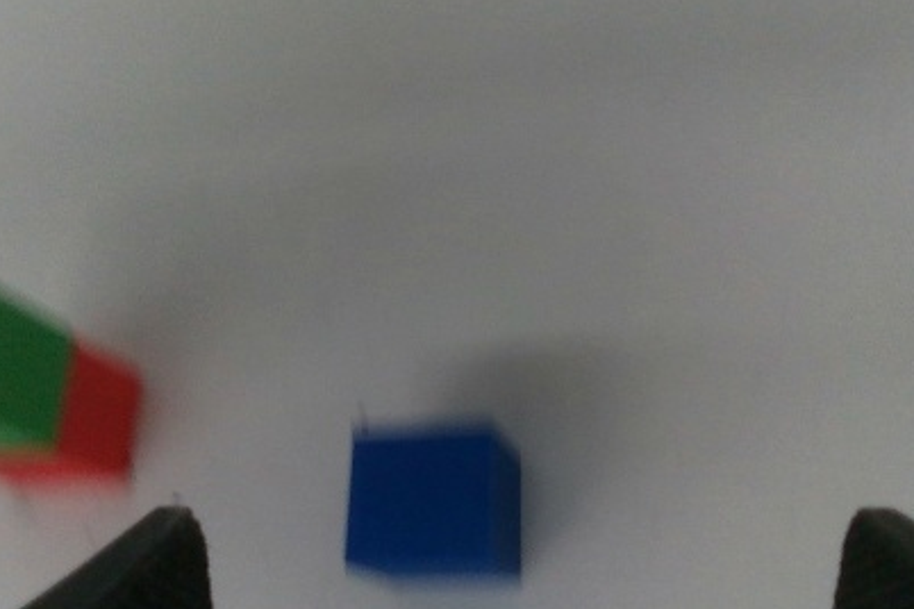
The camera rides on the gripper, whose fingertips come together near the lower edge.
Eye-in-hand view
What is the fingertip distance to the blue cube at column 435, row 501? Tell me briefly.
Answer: It measures 21.8 cm.
